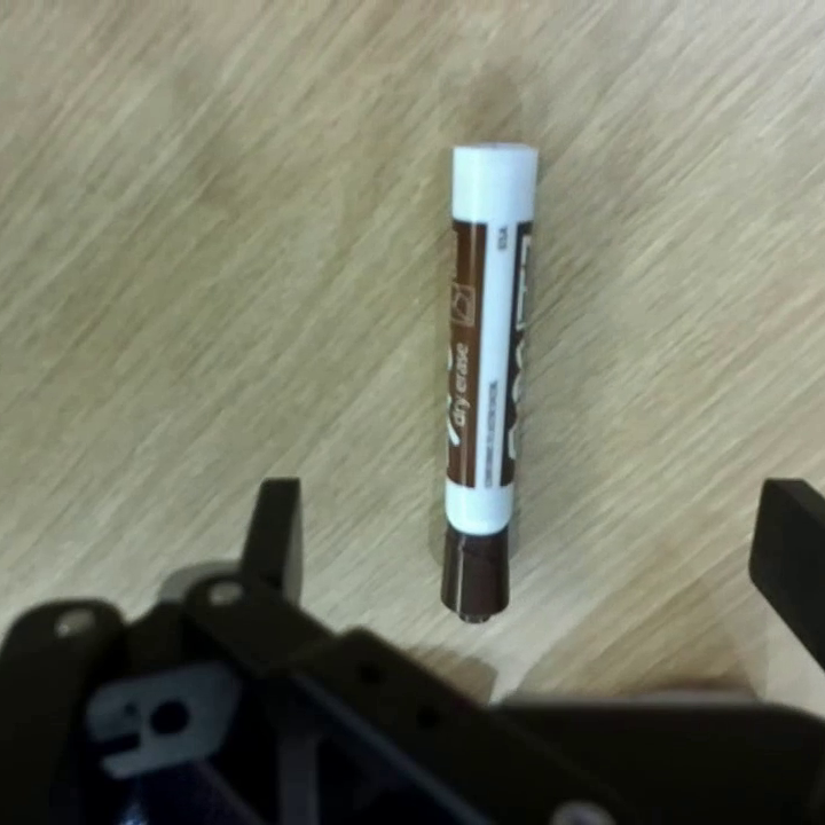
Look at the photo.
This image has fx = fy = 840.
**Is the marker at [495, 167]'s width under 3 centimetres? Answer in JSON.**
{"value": true}

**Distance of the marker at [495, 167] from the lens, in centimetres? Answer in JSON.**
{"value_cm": 17.5}

